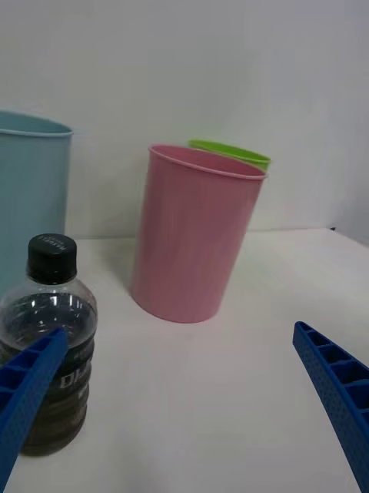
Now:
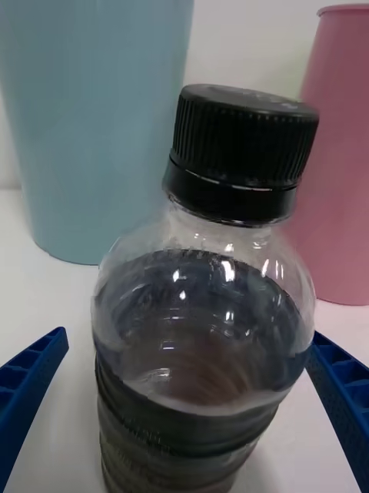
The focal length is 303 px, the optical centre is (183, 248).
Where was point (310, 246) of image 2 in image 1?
[154, 285]
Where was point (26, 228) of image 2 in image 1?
out of view
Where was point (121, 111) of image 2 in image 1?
[19, 205]
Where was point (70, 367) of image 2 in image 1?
out of view
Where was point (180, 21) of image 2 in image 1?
[58, 153]
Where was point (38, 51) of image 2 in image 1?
out of view
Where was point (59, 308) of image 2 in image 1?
out of view
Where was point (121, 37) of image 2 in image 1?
[17, 166]
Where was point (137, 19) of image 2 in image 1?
[28, 157]
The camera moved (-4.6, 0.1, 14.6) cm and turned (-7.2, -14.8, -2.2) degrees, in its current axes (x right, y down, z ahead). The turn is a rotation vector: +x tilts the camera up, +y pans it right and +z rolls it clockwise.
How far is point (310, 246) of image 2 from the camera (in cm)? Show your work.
Same point in image 1: (154, 285)
Lens distortion: small
Without the rotation = (154, 285) rotated by (7.2, 14.8, 2.2) degrees = (232, 247)
Shift in x = 232 − 310 = -78 px
Pixels from centre = 232 − 183 = 49 px
Depth = (focal length × move right − pixels from centre × move ahead) / shift = (303 × (-4.6) − 49 × 14.6) / (-78) = (-1393.8 − 715.4) / (-78) = -2109.2 / (-78) = 27.0 cm
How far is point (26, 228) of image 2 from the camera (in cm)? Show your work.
Same point in image 1: out of view, so can't triangulate
Estimated depth ≈ 33.5 cm
